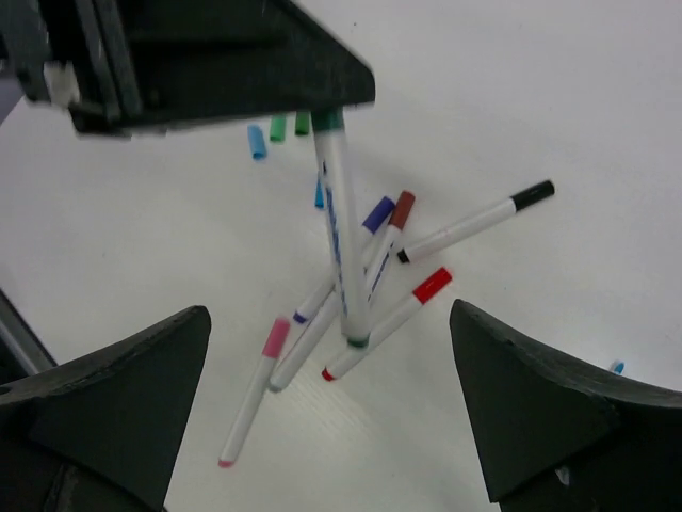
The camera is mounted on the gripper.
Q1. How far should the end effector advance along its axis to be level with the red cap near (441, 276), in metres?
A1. 0.107 metres

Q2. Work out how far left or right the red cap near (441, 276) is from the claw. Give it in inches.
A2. 3.1 inches right

